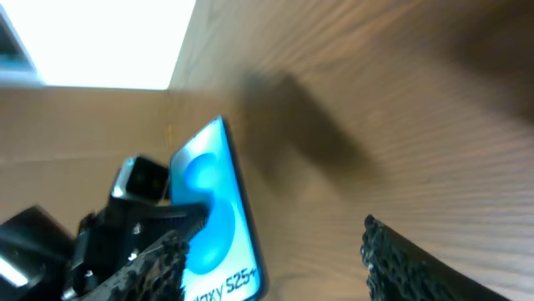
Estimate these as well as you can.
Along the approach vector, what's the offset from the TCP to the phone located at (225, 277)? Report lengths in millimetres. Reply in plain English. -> 51 mm from the fingertips.
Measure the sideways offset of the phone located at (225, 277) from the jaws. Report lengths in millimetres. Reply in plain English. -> My estimate is 25 mm left.
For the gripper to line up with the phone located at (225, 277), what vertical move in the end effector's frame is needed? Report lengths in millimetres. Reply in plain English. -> 75 mm down in the wrist view.
